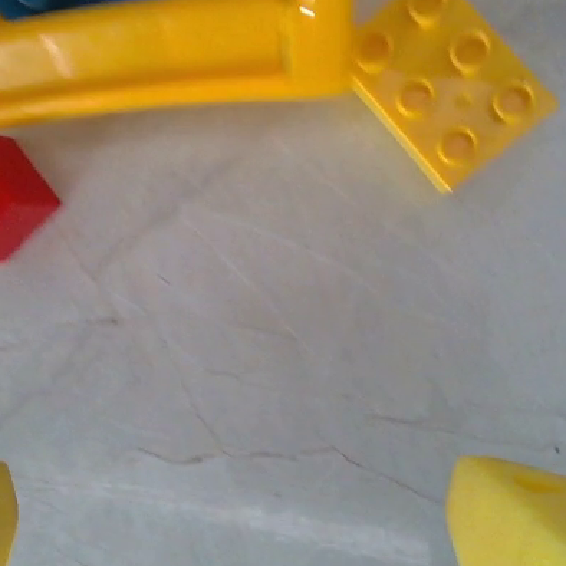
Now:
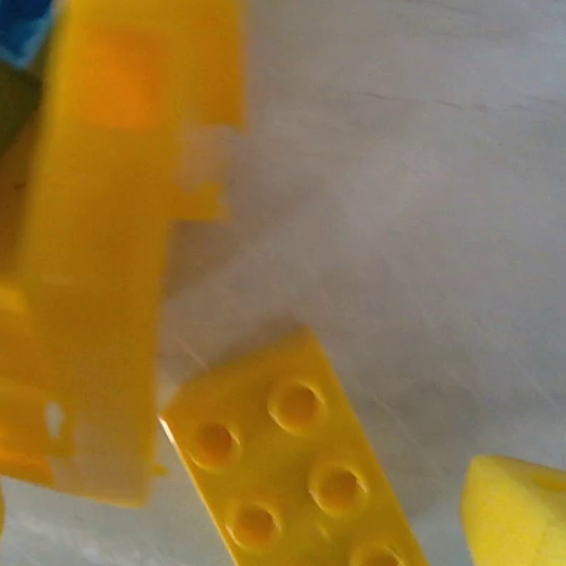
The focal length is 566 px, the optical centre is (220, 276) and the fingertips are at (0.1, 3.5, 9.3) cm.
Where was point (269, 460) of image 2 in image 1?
[415, 51]
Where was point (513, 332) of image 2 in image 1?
out of view
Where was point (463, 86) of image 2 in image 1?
out of view
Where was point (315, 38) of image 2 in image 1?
out of view
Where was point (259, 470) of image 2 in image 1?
[409, 59]
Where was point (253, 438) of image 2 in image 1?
[401, 38]
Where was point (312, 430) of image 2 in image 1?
[442, 16]
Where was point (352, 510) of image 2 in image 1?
[484, 60]
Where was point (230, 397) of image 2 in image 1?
[383, 14]
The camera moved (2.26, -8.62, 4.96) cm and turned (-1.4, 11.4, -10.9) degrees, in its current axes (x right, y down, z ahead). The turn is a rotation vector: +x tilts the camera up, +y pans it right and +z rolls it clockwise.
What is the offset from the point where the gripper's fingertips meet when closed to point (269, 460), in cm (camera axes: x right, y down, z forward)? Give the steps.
In image 1: (415, 51)
Lens distortion: small
Without the rotation = (415, 51) rotated by (1.4, -11.4, 10.9) degrees = (335, 76)
Disparity in y = 76 - 460 = -384 px
Pixels from centre = 76 - 276 = -200 px
Depth = (focal length * move down - pixels from centre * move ahead) / disparity = (566 * (-8.62) - (-200) * 4.96) / (-384) = (-4878.92 - (-992)) / (-384) = -3886.92 / (-384) = 10.1 cm
Right of the camera = (x - centre x) * depth / focal length = (269 - 220) * 10.1 / 566 = 0.9 cm
Down from the camera = (y - centre y) * depth / focal length = (460 - 276) * 10.1 / 566 = 3.3 cm
Offset = (right, down, depth) - fingertips = (0.9, 3.3, 10.1) - (0.1, 3.5, 9.3) = (0.8, -0.2, 0.8) cm
Between the fingers? maybe
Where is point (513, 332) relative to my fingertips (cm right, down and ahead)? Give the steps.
In image 1: out of view, so can't triangulate
Depth: about 11.5 cm
Right of the camera = (x - centre x) * depth / focal length = (513 - 220) * 11.5 / 566 = 6.0 cm
Down from the camera = (y - centre y) * depth / focal length = (332 - 276) * 11.5 / 566 = 1.1 cm
Offset = (right, down, depth) - fingertips = (6.0, 1.1, 11.5) - (0.1, 3.5, 9.3) = (5.9, -2.4, 2.2) cm
Between the fingers? no
